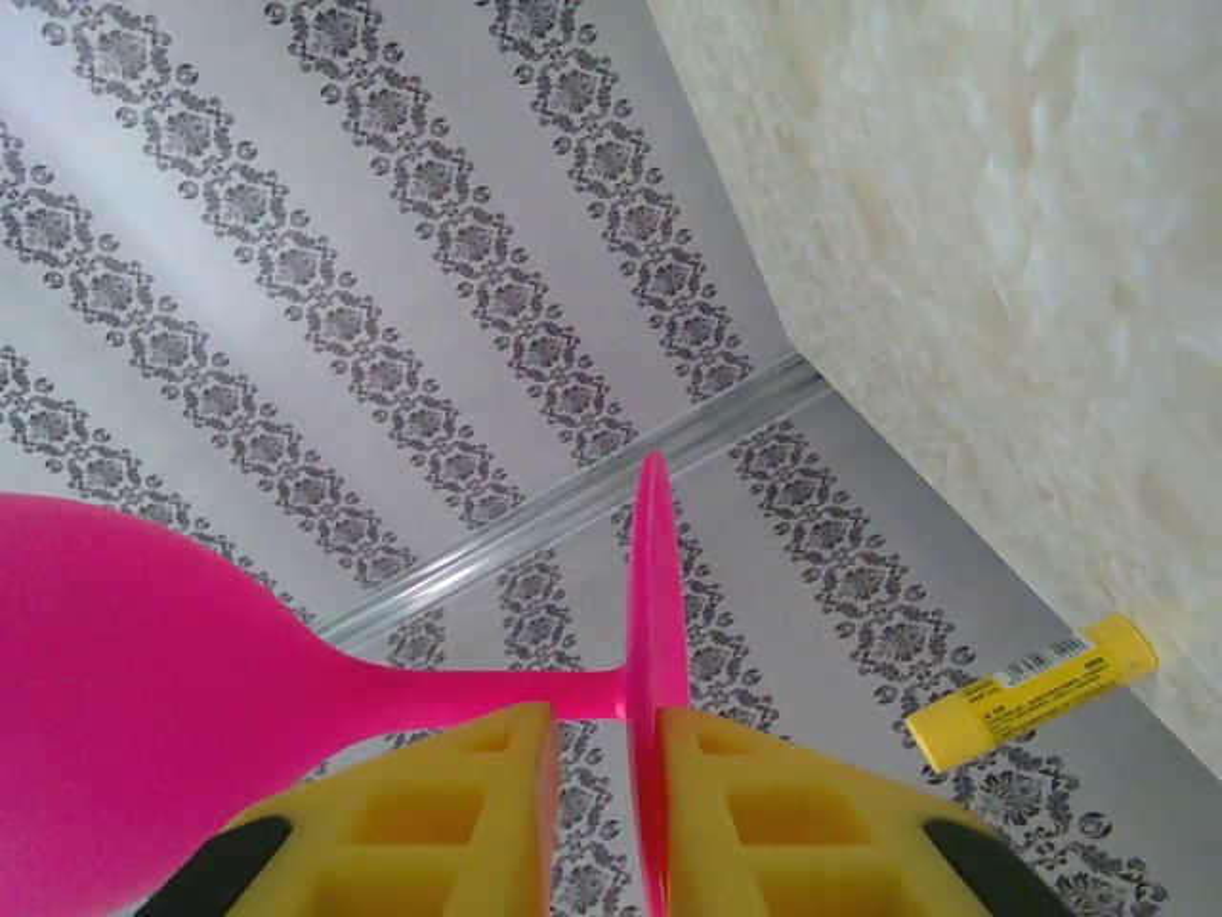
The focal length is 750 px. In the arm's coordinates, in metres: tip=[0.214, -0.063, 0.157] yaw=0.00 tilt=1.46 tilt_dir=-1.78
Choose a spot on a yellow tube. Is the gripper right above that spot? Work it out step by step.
Yellow tube: pixel (1096, 660)
Spot straight below the gripper: right of the image
Offset right in the image ≈ 0.186 m (as if seen from straight overhead; perspective puts the point's pixel left of the landing spot)
Offset up in the image ≈ -0.209 m
Image right, in the arm's axes = (cos(yaw), sin(yaw)) = (cos(0.00), sin(0.00)) = (1.000, 0.000)
Image up, in the arm's axes = (-sin(yaw), cos(yaw)) = (0.000, 1.000)
Move = offset right · image right + offset up · image up = 0.186 · (1.000, 0.000) + (-0.209) · (0.000, 1.000) = (0.186, -0.209) m
Goal = tip + move = (0.214, -0.063) + (0.186, -0.209) = (0.400, -0.272) m
Distance to move = √(0.186² + (-0.209)²) = 0.280 m
Lined up (within 0.02 m)? 0.280 ≥ 0.02, so no
